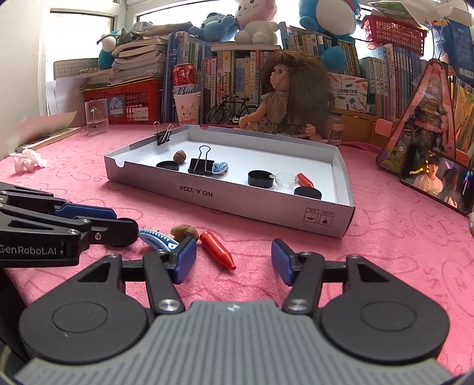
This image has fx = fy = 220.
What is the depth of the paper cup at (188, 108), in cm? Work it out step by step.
Actual span ≈ 6.4 cm
Endpoints: (176, 110), (199, 108)
Apparent span = sqrt((199 - 176)^2 + (110 - 108)^2) = 23 px
Distance = focal length * actual span / apparent span = 220 * 6.4 / 23 = 61.2 cm
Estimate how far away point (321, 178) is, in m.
0.31
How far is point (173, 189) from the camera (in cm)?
23.2
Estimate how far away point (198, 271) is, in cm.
15.3
